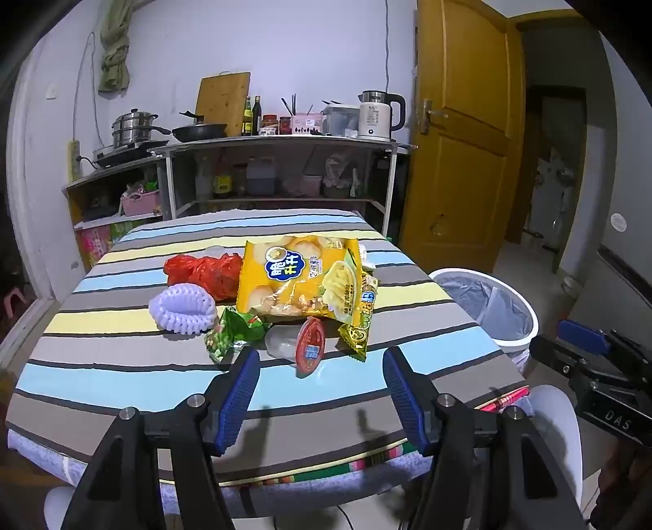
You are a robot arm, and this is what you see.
the table at pixel (122, 367) depth (from camera) = 174 millimeters
camera depth of the spot at pixel (361, 431) = 154 millimeters
nearest to cam (the spot at pixel (150, 373)|the spot at pixel (337, 142)) = The spot at pixel (150, 373)
nearer to lens (the spot at pixel (461, 369) / the spot at pixel (263, 124)) = The spot at pixel (461, 369)
